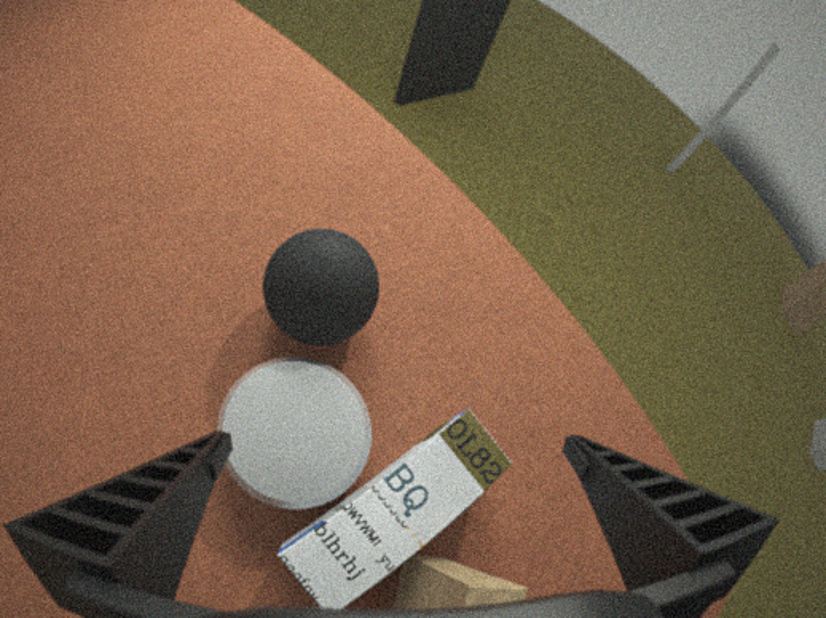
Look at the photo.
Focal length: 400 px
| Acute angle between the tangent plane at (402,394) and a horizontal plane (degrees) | 0° |
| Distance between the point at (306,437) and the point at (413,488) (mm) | 62 millimeters |
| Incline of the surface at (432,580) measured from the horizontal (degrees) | 90° |
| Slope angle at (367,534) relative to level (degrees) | 0° |
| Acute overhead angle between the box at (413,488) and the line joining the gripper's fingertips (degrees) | 39° |
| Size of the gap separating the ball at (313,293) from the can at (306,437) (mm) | 9 millimeters |
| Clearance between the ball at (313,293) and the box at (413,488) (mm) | 74 millimeters |
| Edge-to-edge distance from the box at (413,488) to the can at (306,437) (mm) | 5 millimeters |
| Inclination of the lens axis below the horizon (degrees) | 59° |
